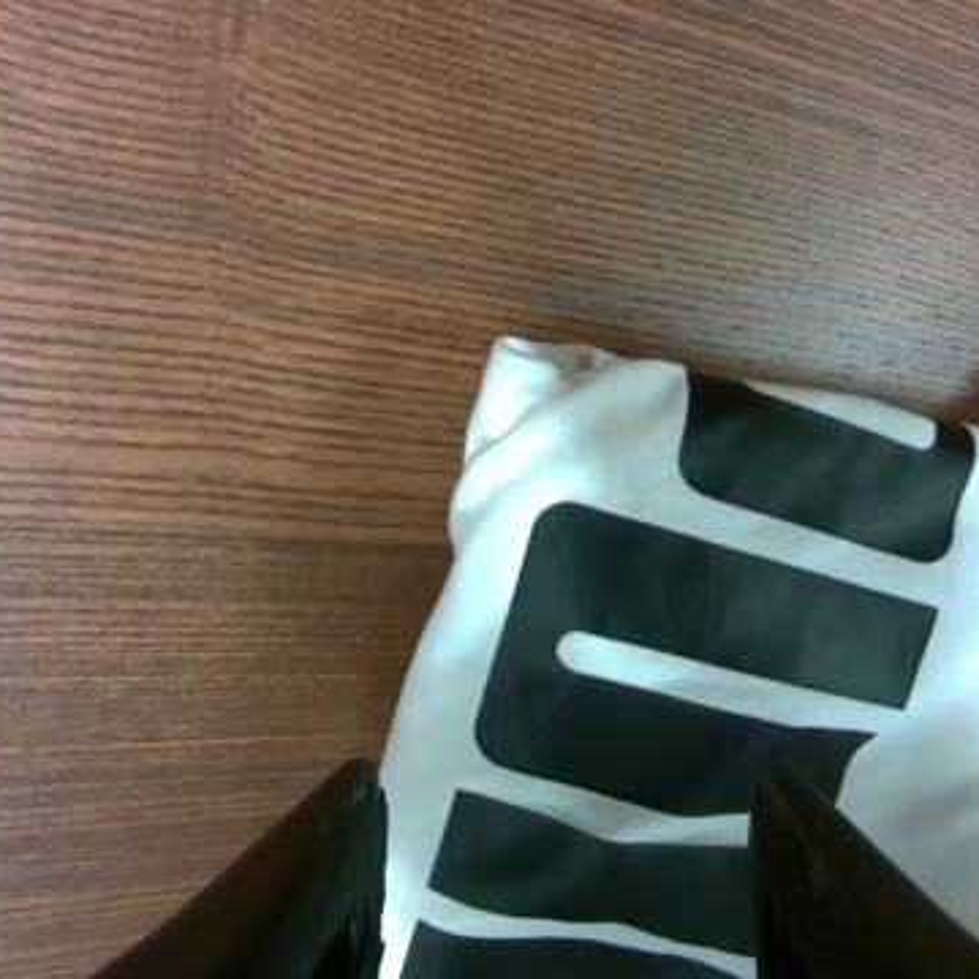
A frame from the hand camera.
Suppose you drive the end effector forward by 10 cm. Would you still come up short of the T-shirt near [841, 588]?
no
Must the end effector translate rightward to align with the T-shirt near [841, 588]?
yes
